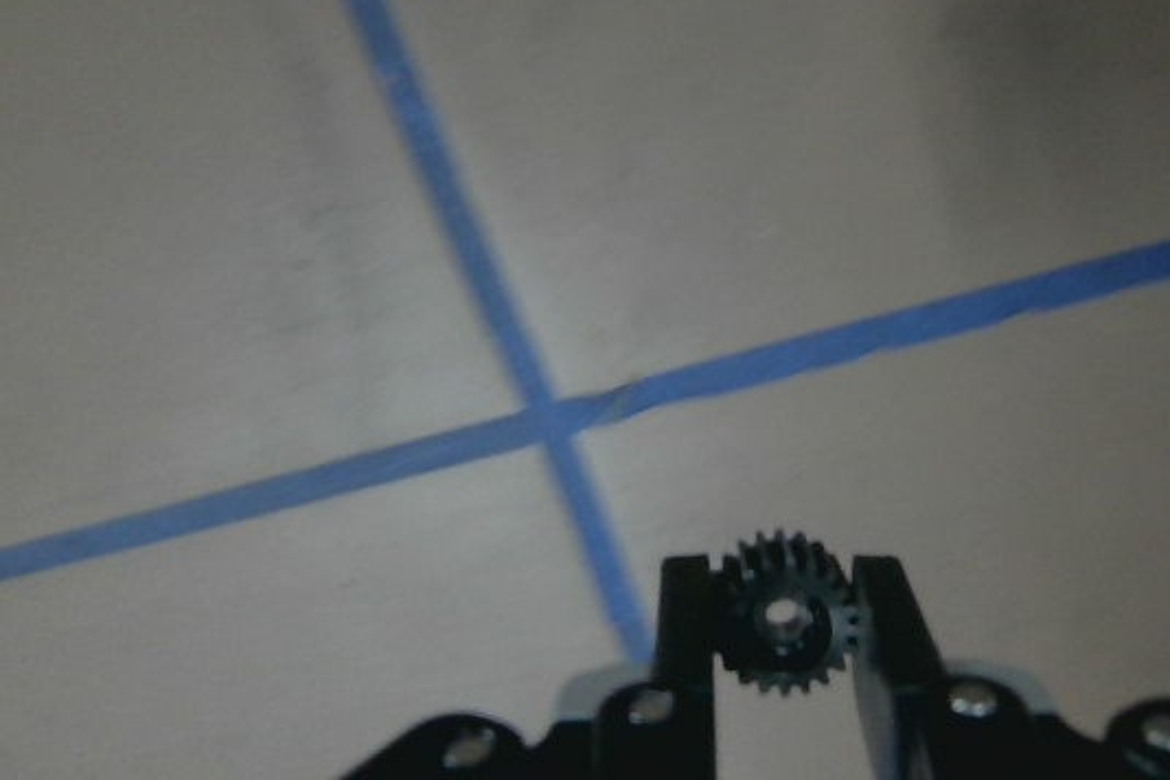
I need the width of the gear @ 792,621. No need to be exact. Approx. 0.02 meters.
